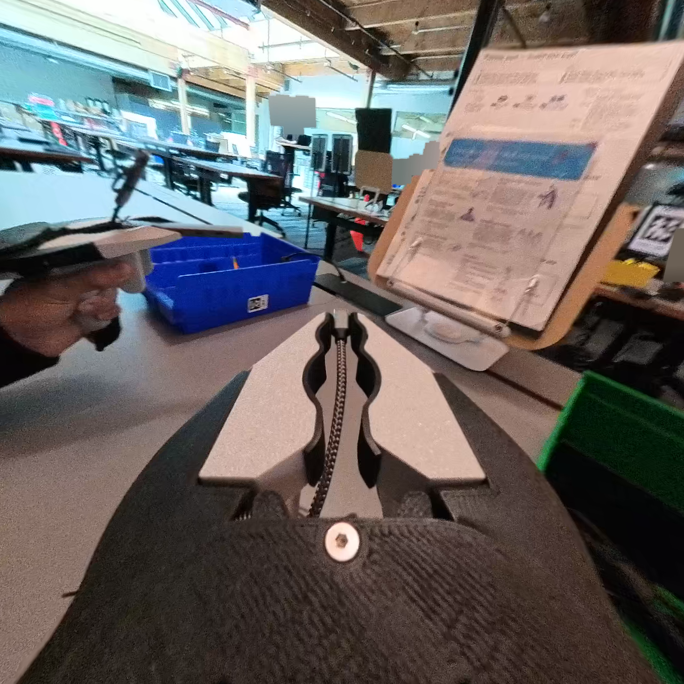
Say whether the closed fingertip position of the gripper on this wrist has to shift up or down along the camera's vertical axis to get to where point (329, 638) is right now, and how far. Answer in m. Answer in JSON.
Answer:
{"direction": "down", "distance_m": 0.056}

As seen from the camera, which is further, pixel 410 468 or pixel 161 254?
pixel 161 254

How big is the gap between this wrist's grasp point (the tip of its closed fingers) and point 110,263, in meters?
0.244

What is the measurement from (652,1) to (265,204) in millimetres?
4686

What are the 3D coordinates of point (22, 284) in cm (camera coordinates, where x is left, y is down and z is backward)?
(27.3, -4.9, -24.5)

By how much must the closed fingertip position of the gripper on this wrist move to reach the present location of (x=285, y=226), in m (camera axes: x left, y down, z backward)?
(0.919, -1.879, -4.547)

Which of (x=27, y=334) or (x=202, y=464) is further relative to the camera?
(x=27, y=334)

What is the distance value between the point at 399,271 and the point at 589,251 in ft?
0.877

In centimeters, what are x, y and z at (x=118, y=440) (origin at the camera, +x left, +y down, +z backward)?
(22.5, 9.9, -28.9)

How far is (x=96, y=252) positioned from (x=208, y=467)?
270 mm

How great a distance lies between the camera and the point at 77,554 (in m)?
0.209

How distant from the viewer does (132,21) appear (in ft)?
14.930

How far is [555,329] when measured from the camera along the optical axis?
0.407 metres

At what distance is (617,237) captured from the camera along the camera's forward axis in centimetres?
38.6

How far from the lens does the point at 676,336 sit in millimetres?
1411

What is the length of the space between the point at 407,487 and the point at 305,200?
2.526m

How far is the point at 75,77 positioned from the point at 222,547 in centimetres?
786.1

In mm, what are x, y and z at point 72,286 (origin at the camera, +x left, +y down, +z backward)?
(241, -50, -257)

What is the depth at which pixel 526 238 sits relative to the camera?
0.435 meters

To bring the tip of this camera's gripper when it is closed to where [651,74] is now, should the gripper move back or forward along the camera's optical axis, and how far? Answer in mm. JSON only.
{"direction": "forward", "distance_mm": 248}

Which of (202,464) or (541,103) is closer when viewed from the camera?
(202,464)

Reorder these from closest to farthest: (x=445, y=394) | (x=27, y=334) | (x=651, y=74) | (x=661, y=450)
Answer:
(x=445, y=394)
(x=27, y=334)
(x=661, y=450)
(x=651, y=74)

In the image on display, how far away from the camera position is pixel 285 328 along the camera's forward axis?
528 millimetres

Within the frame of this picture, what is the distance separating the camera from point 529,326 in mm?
418

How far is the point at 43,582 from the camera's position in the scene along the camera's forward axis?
0.635 feet

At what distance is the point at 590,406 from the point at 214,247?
27.74 inches

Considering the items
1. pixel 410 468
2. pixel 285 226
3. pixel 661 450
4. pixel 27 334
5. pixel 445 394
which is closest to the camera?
pixel 410 468
